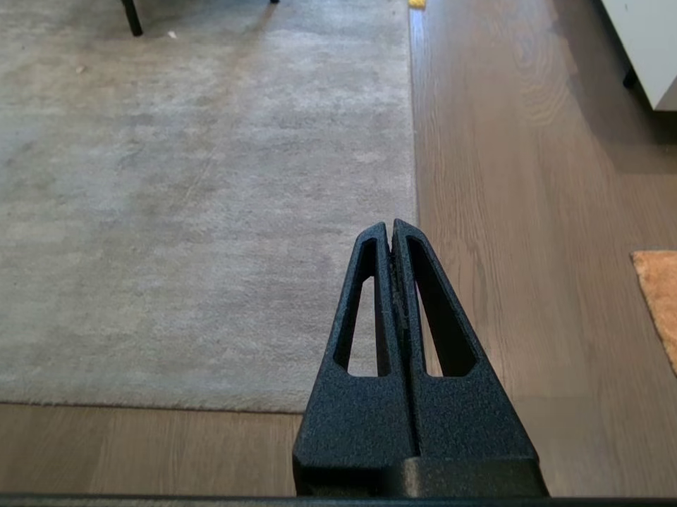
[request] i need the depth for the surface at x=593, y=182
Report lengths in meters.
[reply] About 0.942 meters from the camera.
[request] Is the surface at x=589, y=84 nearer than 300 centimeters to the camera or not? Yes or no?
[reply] Yes
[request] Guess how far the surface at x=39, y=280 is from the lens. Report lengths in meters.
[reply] The camera is 0.858 meters from the surface at x=39, y=280.
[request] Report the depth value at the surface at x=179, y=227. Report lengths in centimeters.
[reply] I'd estimate 91.3 centimeters.
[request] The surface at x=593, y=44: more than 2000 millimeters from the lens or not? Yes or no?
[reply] No
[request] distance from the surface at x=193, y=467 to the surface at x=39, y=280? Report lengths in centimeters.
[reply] About 46.9 centimeters.
